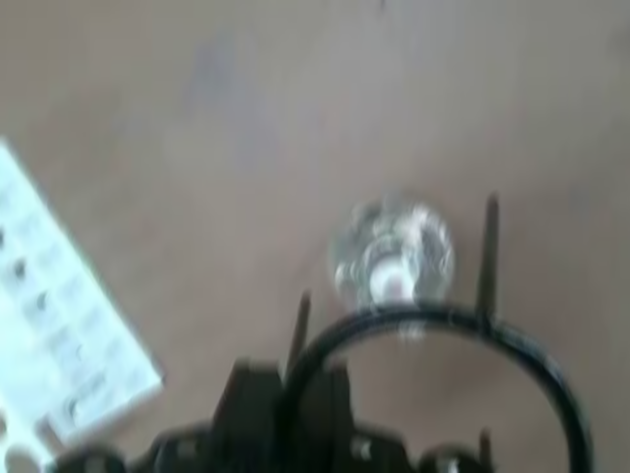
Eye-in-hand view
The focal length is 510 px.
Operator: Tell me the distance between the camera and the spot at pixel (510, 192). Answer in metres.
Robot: The depth is 0.334 m.
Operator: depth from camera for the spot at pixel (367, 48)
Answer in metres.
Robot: That's 0.331 m.
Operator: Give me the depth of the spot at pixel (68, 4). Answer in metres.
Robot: Looks like 0.353 m.
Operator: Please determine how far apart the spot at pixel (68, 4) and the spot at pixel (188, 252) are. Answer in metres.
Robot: Roughly 0.194 m.
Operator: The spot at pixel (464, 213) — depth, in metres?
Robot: Somewhere near 0.341 m.
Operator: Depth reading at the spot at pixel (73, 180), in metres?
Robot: I'd say 0.375 m.
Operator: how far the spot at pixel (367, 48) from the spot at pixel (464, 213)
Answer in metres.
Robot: That's roughly 0.127 m.
